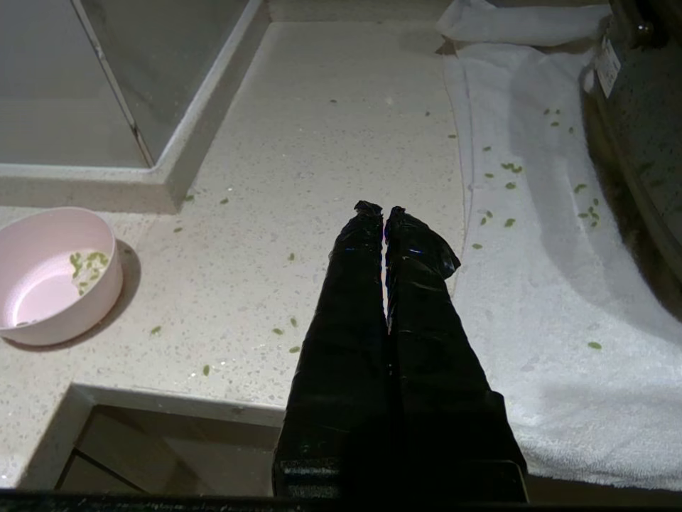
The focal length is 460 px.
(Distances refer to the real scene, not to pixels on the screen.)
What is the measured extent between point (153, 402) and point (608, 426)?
0.32 meters

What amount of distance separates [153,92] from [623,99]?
1.321 ft

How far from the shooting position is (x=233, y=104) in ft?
1.86

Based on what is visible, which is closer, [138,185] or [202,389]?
[202,389]

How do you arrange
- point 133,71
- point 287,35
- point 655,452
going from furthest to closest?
point 287,35 > point 133,71 > point 655,452

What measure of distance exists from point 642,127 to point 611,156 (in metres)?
0.12

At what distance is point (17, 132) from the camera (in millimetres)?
408

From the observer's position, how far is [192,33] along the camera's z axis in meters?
0.49

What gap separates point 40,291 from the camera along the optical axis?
39.2 cm

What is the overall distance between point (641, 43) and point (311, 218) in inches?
11.44

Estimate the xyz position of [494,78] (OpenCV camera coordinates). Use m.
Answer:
(0.184, -0.213, 0.560)

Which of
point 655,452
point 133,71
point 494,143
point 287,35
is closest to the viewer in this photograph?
point 655,452

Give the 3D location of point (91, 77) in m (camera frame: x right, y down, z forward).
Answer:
(-0.195, -0.140, 0.358)

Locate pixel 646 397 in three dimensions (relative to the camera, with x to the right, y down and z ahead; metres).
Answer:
(0.202, 0.094, 0.304)

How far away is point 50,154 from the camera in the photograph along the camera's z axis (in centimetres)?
42.2

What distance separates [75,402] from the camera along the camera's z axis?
1.135 feet

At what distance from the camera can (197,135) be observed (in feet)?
1.58

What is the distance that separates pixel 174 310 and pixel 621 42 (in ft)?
1.40

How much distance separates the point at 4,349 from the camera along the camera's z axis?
357 millimetres

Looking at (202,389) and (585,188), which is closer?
(202,389)

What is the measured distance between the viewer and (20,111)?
1.274 feet

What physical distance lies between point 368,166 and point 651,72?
24.7 centimetres

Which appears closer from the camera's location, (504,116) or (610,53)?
(610,53)
